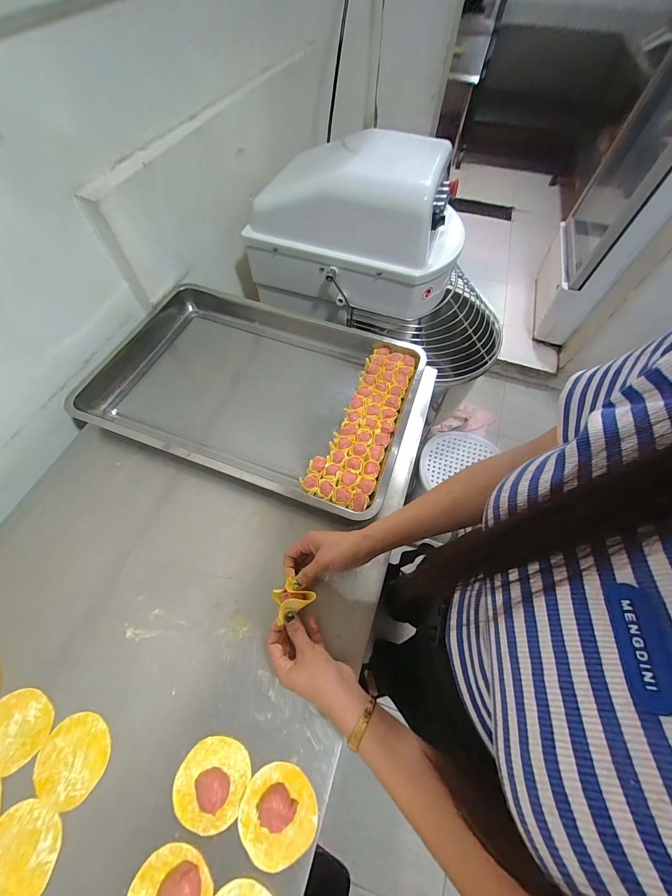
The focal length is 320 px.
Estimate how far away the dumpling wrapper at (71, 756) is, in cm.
37.4
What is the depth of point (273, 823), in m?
0.338
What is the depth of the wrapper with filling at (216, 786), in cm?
36.0
